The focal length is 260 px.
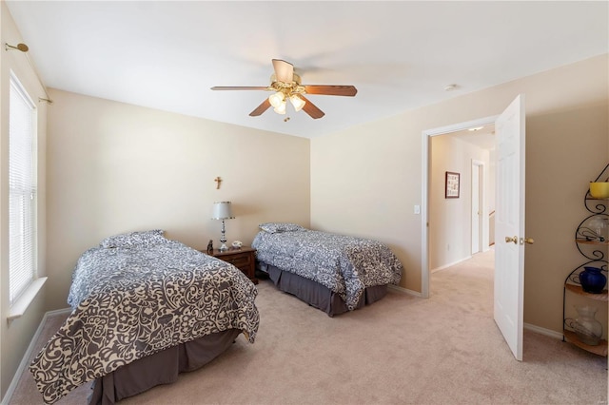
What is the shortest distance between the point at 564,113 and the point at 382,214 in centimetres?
211

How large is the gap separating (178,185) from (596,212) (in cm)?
437

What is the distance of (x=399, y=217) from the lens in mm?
3537

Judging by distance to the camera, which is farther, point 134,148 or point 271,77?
point 134,148

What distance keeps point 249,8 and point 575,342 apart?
339 centimetres

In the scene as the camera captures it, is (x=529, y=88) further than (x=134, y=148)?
No

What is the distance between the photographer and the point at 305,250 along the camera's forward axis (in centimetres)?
319

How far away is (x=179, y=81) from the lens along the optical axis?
8.53ft

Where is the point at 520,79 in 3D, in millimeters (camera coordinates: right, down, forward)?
(2061, -1173, 2479)

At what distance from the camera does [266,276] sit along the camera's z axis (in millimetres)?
4152

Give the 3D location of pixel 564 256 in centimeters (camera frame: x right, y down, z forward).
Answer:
(225, 47, 225)

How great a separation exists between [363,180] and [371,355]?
99.3 inches

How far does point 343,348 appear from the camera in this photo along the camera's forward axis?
7.15 feet

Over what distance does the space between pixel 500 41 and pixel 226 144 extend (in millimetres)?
3408

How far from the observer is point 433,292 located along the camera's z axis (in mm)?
3443

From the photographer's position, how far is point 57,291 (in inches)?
111

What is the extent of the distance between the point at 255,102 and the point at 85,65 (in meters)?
1.59

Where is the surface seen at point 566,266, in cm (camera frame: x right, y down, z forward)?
(226, 55, 224)

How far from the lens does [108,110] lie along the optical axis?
3.10 metres

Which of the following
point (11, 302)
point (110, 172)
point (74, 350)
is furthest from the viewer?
point (110, 172)

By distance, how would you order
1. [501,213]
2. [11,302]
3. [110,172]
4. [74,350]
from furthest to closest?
[110,172], [501,213], [11,302], [74,350]

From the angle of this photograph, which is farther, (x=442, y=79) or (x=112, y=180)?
(x=112, y=180)

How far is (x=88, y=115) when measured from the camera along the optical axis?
298 centimetres
